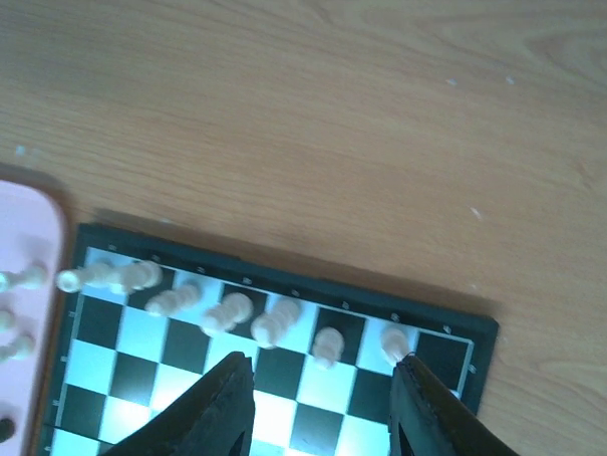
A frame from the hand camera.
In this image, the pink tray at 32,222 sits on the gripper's left.
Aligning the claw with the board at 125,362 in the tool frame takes 13.4 centimetres to the left and 11.7 centimetres down.
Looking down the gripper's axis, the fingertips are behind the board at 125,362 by 12.5 centimetres.
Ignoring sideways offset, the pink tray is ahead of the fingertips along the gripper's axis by 18.2 centimetres.
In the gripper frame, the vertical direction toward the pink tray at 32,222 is down.
